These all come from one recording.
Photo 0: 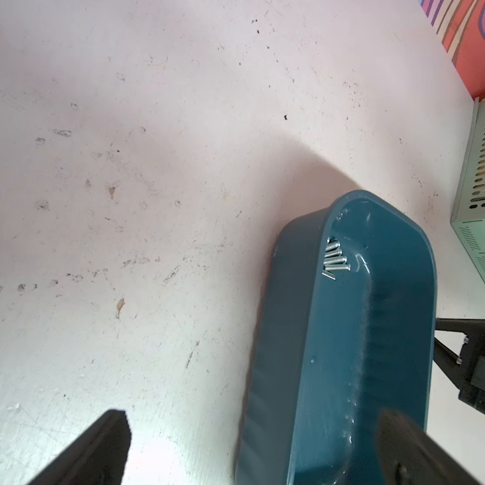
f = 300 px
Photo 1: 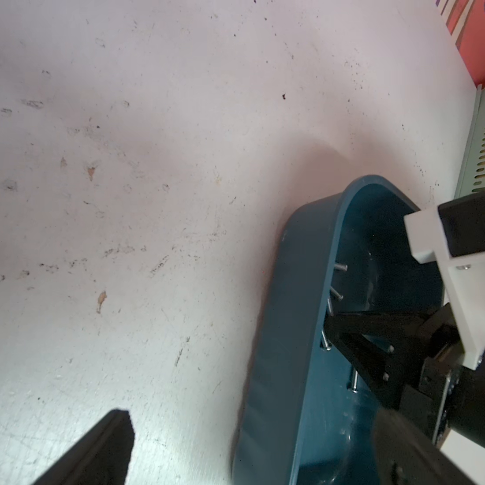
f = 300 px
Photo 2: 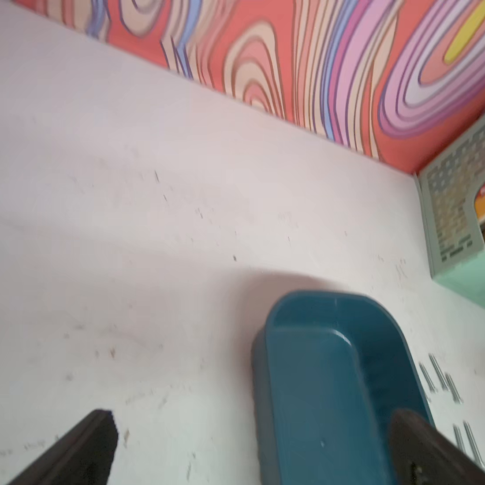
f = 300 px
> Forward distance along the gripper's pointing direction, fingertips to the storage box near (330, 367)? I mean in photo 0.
145 mm.
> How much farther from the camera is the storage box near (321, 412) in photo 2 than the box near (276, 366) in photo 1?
106 mm.
